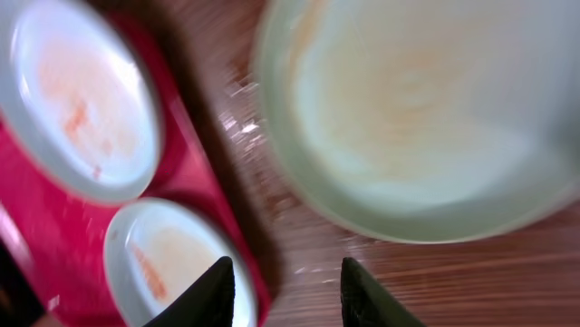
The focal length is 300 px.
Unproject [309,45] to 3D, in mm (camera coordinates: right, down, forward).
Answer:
(14, -74, 186)

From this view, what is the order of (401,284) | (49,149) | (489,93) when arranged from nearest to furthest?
1. (489,93)
2. (401,284)
3. (49,149)

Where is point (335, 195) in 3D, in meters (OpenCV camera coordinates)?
(0.034, 0.023, 0.206)

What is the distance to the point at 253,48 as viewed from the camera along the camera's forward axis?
203 millimetres

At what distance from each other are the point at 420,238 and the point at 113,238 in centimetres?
28.8

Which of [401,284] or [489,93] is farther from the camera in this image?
[401,284]

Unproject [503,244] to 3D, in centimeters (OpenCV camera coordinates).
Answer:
(13.4, 5.1, 18.1)

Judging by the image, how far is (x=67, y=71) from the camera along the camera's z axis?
0.834 ft

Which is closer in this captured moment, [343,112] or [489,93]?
[489,93]

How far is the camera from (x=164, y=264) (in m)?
0.302

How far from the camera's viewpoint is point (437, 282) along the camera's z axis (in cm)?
20.5

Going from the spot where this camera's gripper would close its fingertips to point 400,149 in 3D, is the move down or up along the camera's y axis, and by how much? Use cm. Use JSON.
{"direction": "up", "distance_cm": 4.3}

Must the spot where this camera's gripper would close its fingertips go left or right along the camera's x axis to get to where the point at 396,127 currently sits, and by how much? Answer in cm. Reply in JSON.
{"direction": "right", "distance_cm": 6.7}

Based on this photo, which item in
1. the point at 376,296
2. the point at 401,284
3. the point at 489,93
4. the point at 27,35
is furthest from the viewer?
the point at 27,35

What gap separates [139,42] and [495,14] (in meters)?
0.218

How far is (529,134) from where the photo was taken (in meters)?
0.155

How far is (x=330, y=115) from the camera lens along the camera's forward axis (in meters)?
0.193

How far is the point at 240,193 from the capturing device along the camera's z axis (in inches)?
9.69

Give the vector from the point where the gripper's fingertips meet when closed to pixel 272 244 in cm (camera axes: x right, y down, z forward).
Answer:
(-1.3, 3.5, 15.6)

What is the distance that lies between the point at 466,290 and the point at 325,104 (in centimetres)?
15.8

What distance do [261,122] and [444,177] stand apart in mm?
127

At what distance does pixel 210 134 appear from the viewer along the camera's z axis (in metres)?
0.239

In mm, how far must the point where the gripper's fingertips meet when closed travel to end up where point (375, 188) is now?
119

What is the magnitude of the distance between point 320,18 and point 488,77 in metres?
0.099

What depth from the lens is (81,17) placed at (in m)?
0.210

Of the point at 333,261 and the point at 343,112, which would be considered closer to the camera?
the point at 343,112

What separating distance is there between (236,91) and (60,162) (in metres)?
0.211
